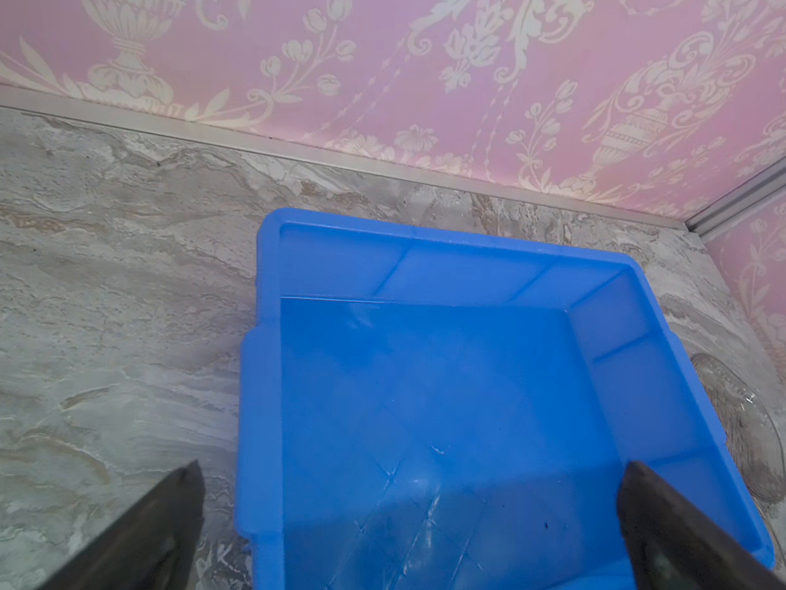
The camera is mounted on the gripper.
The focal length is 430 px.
Query: Should the hand be moved left or right to match up with the blue plastic bin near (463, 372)? Use a full sentence.
Result: Relative to my fingers, the blue plastic bin is on my right.
Query: how far ahead along the gripper direction is the blue plastic bin
Use a full sentence.
Result: Ignoring sideways offset, the blue plastic bin is ahead of the fingertips along the gripper's axis by 9.1 in.
